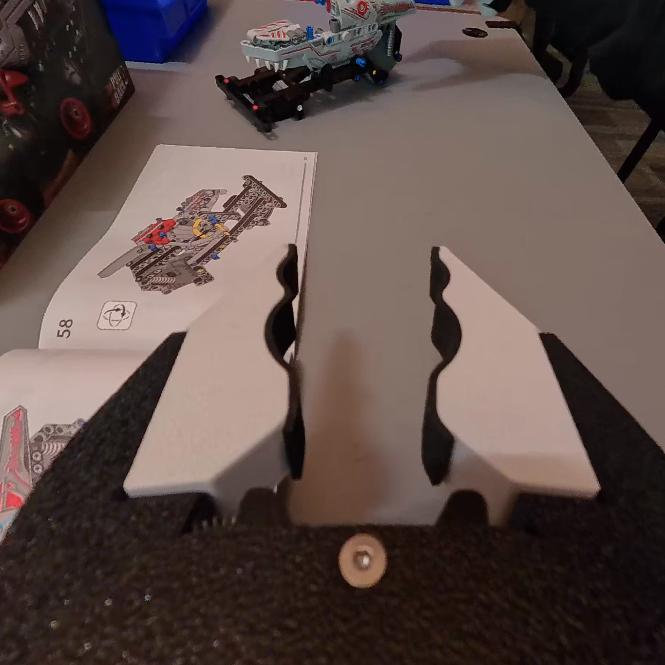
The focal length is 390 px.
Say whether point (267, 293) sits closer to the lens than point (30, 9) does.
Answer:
Yes.
